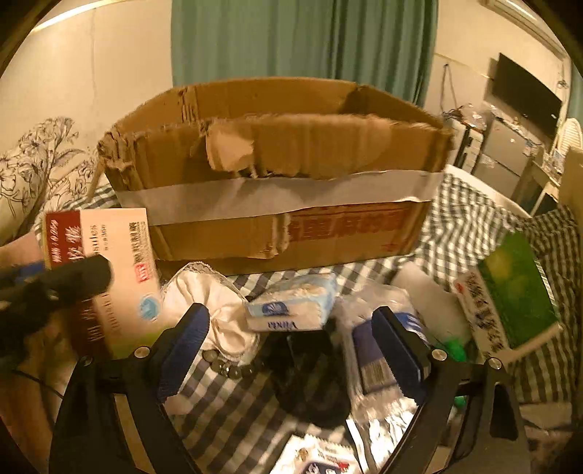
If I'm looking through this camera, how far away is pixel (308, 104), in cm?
29.6 cm from the camera.
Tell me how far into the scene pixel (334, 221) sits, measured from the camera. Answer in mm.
Estimated at 184 mm.
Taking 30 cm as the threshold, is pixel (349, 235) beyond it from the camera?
No
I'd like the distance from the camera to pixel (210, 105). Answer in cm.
Approximately 27.0 cm.
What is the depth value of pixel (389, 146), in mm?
Approximately 136 mm.
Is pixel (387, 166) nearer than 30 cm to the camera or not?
Yes
